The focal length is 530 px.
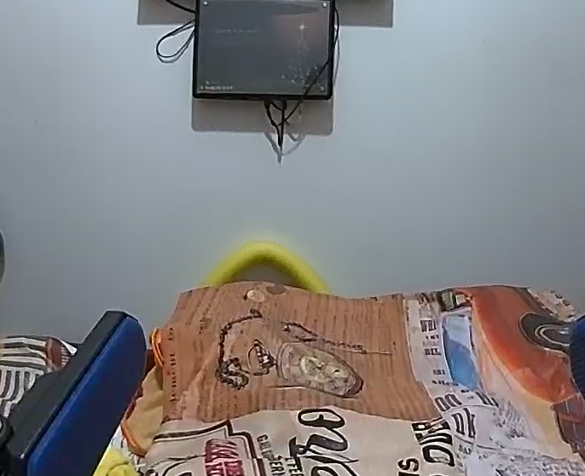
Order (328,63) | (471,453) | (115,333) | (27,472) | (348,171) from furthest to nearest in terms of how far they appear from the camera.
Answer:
1. (348,171)
2. (328,63)
3. (471,453)
4. (115,333)
5. (27,472)

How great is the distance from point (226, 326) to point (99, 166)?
970mm

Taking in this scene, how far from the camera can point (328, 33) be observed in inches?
54.65

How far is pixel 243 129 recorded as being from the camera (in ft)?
5.03

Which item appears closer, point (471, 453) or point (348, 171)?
point (471, 453)

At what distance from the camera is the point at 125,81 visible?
1491 millimetres

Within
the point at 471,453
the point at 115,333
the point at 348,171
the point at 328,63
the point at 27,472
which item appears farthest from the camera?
the point at 348,171

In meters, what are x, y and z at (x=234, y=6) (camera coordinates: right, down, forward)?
(-0.175, -0.642, 1.367)

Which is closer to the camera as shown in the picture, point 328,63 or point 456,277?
point 328,63

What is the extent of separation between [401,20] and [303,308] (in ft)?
3.20

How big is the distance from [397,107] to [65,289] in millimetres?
1236

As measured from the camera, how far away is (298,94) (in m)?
1.43

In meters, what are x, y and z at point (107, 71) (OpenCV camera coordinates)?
(-0.581, -0.490, 1.482)

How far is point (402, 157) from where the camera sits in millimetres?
1558

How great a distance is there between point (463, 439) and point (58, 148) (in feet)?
4.74

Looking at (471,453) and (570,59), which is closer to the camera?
(471,453)

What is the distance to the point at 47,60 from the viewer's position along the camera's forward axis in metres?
1.47

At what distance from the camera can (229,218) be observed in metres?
1.60

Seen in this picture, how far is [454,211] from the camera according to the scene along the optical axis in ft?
5.26

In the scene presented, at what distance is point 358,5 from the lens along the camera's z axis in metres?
1.44

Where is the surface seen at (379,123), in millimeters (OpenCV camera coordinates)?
(260, -343, 1531)

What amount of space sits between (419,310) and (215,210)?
2.645ft

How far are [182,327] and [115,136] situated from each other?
3.042 ft
